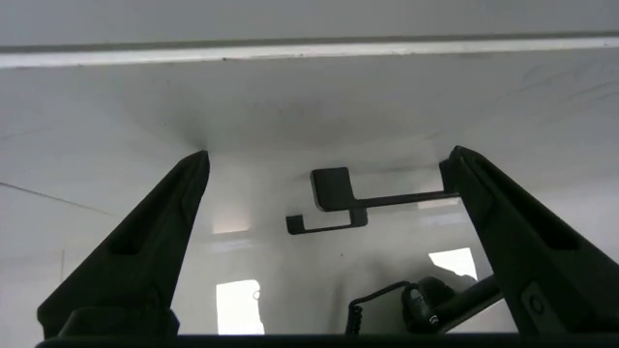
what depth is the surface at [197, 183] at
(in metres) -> 0.107 metres
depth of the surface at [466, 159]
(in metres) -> 0.108 metres
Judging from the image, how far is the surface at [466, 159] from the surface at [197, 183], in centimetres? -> 9.3 centimetres
